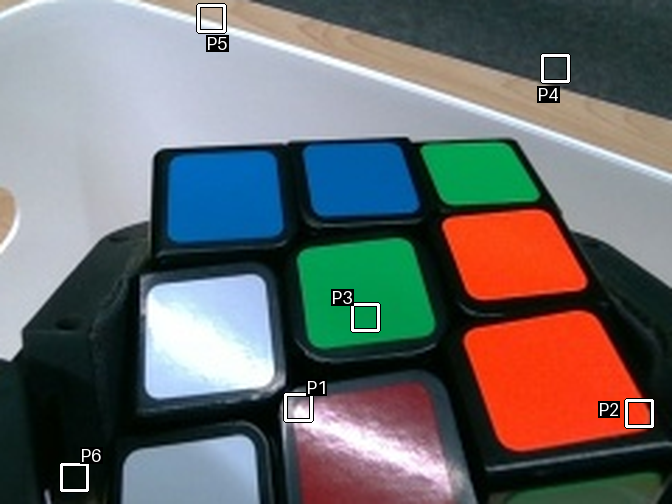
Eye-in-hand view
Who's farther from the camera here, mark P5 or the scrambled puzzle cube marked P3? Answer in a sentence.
Mark P5 is farther.
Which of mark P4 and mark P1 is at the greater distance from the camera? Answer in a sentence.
The farther one is mark P4.
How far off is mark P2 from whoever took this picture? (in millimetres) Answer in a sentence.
The camera is 69 mm from mark P2.
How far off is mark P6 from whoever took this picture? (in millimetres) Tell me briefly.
73 mm or so.
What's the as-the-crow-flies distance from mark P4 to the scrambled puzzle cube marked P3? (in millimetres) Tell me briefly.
1241 mm
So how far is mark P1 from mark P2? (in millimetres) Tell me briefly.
About 38 mm apart.
